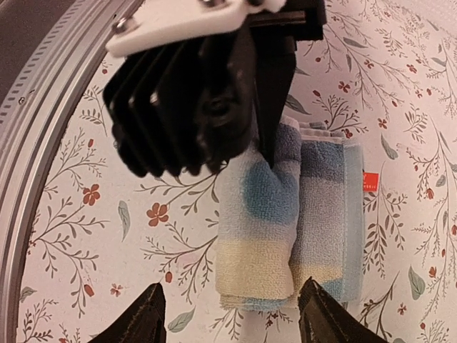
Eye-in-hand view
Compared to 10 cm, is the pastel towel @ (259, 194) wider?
No

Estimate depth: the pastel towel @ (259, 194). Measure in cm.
13.6 cm

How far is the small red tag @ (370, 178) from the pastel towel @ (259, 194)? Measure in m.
0.120 m

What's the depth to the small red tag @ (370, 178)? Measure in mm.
190 mm

